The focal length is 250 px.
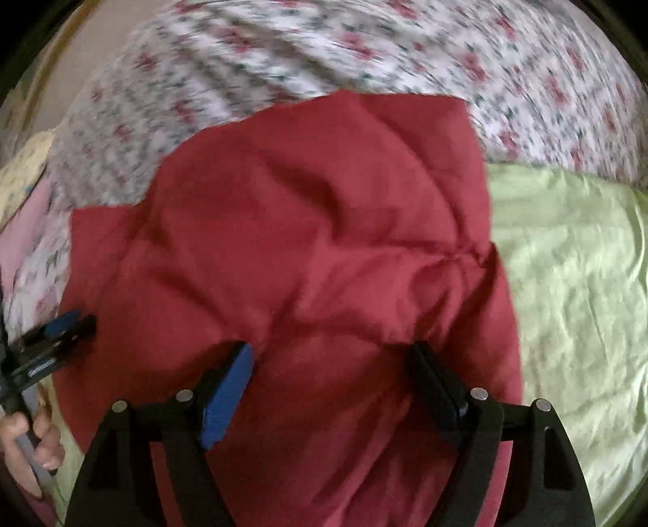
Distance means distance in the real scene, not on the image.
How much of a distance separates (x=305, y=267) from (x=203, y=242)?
0.050m

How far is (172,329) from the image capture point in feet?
0.330

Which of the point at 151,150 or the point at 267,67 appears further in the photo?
the point at 151,150

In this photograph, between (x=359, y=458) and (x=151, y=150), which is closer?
(x=359, y=458)

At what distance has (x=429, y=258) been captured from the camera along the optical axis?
0.125 metres

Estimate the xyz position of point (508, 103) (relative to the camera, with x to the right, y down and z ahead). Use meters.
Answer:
(0.233, -0.225, 0.198)

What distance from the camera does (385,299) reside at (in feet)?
0.370

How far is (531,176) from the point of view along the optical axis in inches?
8.89

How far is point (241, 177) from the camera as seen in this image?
10.4cm

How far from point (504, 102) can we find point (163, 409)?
0.413 meters

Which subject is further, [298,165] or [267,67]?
[267,67]

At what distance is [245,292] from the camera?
10.8 cm

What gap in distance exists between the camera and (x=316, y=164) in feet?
0.331

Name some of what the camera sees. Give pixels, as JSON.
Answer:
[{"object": "pale green satin-like sheet", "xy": [567, 264]}]

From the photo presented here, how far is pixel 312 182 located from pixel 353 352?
7.7 cm

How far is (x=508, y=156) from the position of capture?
234 millimetres

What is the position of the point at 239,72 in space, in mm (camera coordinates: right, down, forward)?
(-105, -243, 207)

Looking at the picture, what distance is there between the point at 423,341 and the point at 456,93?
29.2 cm
